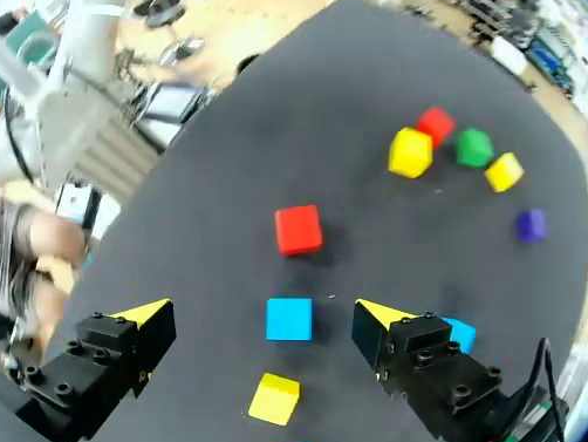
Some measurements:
I need to know: is the spot at <321, 92> nearer the camera than the blue cube at <288, 320> is? Answer yes or no. Answer: no
Checking: how far is the spot at <274, 189> from my camera right now? Answer in m. No need to be exact. Digits only. Answer: 0.22
i need the depth for the spot at <186, 332>
Answer in m. No need to be exact. Digits only. Answer: 0.19
Tell me the distance from the viewpoint to the spot at <428, 54>. Answer in m. No need to be exact. Digits only. Answer: 0.29
